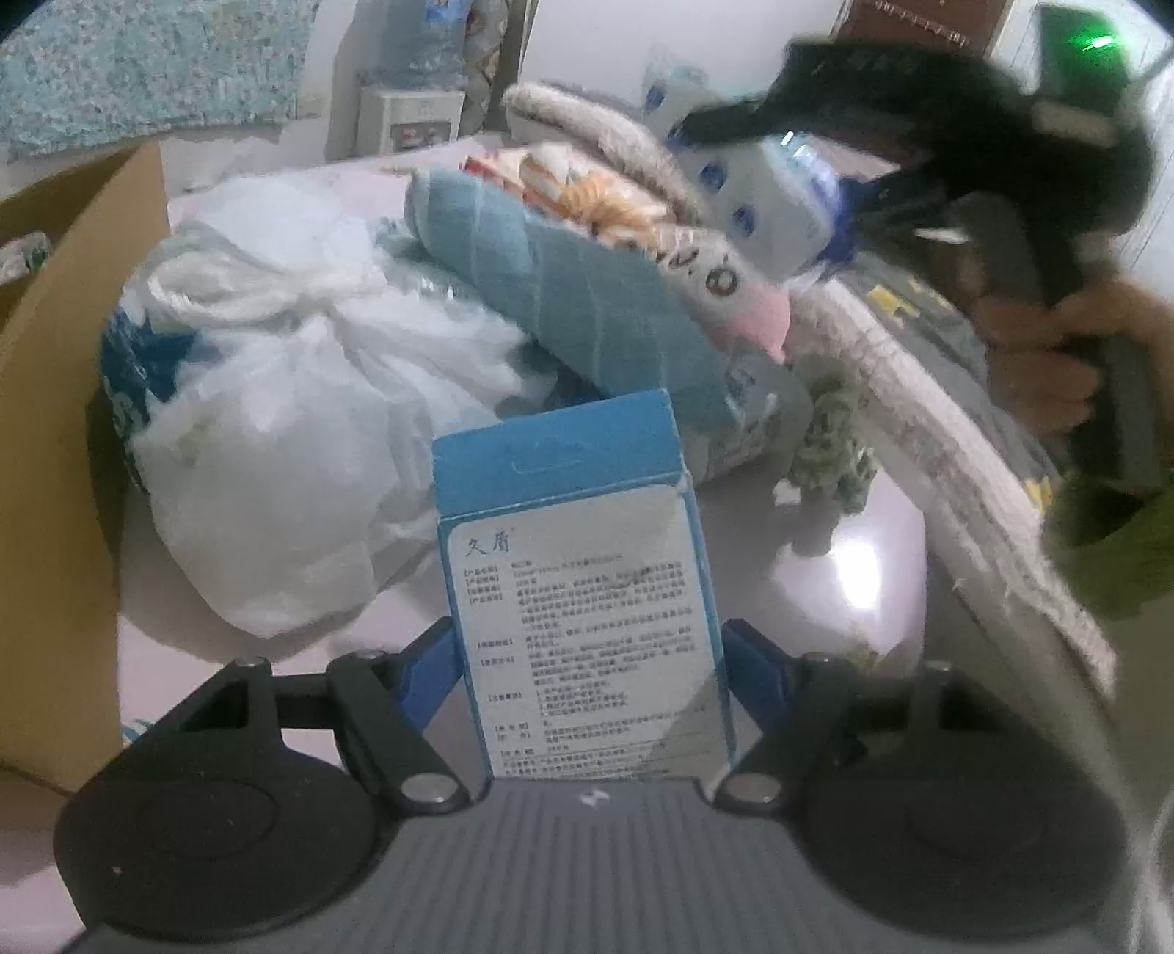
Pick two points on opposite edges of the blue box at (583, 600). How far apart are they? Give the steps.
Physical span ~ 6.0 cm
Endpoints: (455, 624), (708, 577)
Span in the image = sqrt((708 - 455)**2 + (624 - 577)**2) = 257 px
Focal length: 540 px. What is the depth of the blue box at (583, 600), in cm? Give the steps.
Depth = focal length * physical span / span in the image = 540 * 6.0 / 257 = 12.6 cm
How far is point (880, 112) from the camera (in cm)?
15.2
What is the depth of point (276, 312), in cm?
16.8
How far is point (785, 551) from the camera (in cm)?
27.2
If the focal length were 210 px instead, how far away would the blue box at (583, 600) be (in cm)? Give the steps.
Depth = focal length * physical span / span in the image = 210 * 6.0 / 257 = 4.9 cm
